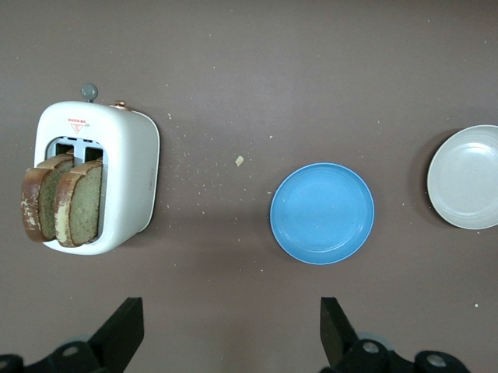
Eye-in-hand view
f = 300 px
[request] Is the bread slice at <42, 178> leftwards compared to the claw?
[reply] yep
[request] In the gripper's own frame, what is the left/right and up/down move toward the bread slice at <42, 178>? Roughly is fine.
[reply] It's 24 centimeters to the left and 6 centimeters up.
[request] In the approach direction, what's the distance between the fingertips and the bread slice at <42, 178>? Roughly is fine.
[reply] Looks like 20 centimeters.
